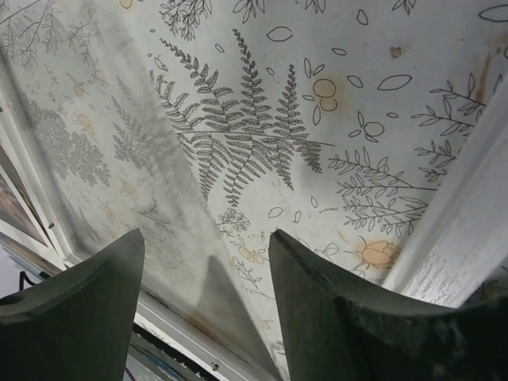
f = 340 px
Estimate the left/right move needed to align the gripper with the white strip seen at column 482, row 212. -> right by 10.0 cm
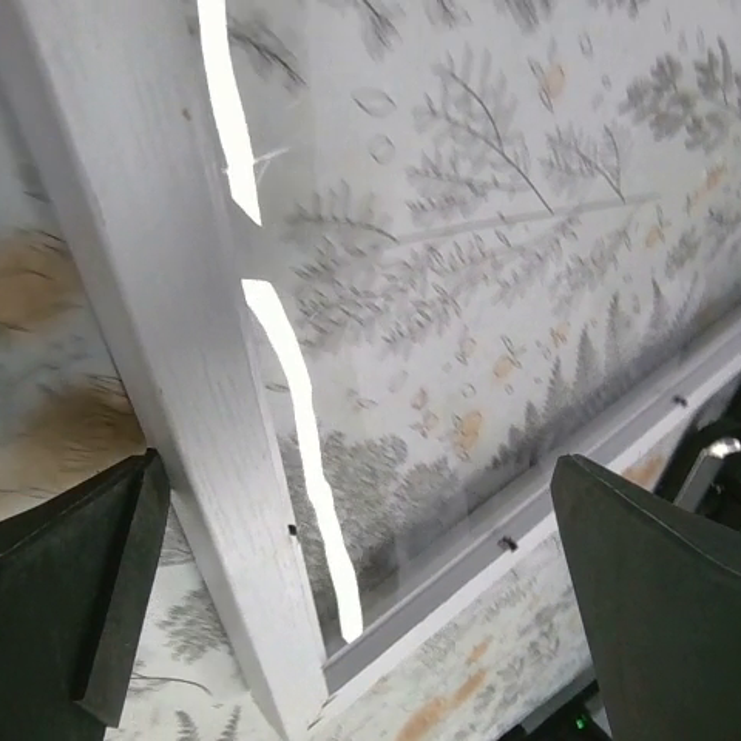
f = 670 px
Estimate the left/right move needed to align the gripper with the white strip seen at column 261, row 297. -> left by 2.4 cm
